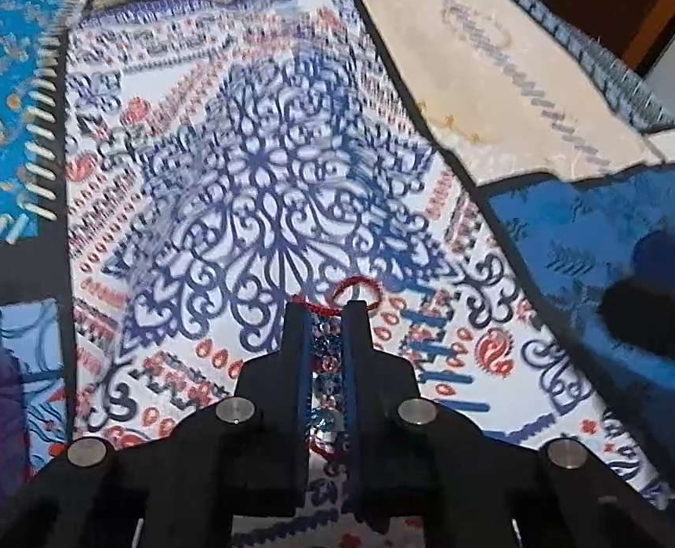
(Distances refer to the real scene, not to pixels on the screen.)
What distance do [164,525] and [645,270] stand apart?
0.154m

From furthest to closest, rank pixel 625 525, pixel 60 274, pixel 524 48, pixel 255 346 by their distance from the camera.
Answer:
pixel 524 48 → pixel 60 274 → pixel 255 346 → pixel 625 525

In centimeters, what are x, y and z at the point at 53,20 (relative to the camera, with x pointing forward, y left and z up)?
(23.6, 18.2, 15.3)

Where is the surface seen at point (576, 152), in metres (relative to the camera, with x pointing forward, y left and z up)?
(0.226, -0.127, 0.060)

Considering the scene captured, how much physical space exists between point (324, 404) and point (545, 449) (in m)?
0.061

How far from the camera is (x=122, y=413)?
0.379ft

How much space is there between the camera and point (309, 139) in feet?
0.534

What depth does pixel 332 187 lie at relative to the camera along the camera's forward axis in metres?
0.156

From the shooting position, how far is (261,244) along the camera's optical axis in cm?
14.3

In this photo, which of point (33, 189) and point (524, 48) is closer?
point (33, 189)

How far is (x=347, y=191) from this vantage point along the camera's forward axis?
0.514 feet

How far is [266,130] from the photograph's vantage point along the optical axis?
162 mm

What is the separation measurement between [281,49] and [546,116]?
6.08 inches

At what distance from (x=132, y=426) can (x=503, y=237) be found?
13.5 centimetres

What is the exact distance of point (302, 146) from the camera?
161 mm

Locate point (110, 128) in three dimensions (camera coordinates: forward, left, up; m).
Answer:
(0.201, 0.107, 0.065)

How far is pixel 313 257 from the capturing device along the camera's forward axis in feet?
0.480

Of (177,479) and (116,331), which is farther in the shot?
(116,331)

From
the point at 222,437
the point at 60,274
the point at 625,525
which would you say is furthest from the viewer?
the point at 60,274

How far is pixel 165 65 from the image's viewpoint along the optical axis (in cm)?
22.0

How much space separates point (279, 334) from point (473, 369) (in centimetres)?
5.8

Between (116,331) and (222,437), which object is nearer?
(222,437)

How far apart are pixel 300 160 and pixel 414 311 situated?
6.3 cm
